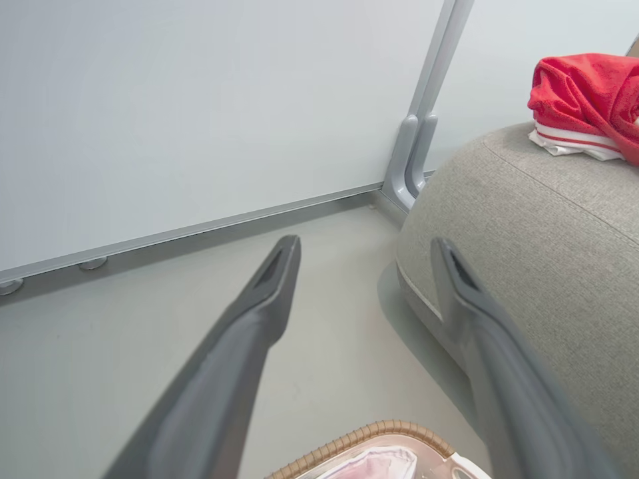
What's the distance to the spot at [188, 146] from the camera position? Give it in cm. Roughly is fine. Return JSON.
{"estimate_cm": 45}
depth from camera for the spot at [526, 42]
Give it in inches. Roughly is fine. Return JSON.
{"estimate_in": 26}
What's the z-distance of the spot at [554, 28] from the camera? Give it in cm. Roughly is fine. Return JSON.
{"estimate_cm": 68}
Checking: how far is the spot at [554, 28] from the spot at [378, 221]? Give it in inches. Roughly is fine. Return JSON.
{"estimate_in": 25}
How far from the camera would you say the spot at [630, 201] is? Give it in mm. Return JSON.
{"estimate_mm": 271}
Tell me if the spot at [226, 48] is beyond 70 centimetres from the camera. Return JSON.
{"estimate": false}
